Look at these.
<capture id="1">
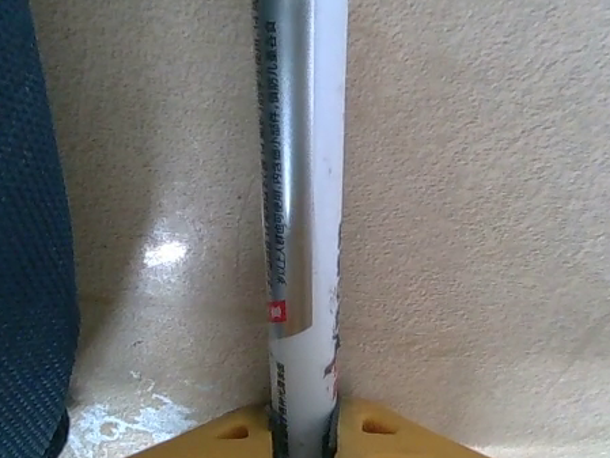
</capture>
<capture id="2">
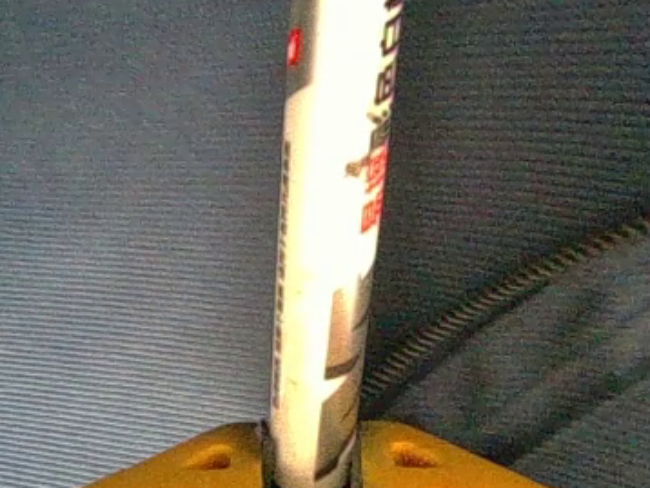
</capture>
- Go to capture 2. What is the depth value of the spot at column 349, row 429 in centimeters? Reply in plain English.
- Its depth is about 7.7cm.
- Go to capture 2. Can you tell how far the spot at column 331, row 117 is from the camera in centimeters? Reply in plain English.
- It's roughly 6.3cm from the lens.
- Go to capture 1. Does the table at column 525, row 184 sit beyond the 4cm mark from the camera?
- Yes
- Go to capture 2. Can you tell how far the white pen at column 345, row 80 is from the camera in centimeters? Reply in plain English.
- Looks like 6.2cm.
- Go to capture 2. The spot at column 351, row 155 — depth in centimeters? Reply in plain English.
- Around 6.4cm.
